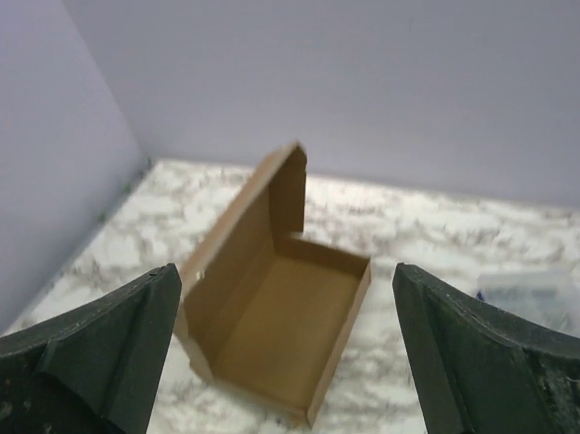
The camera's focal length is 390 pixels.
1. Find the depth of point column 15, row 142. [inches]
28.1 inches
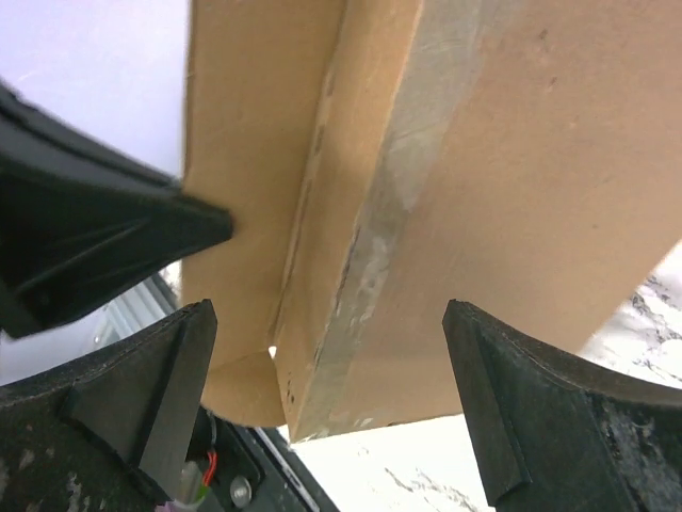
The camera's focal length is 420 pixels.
2. Find the depth of point column 458, row 248. [inches]
6.5 inches
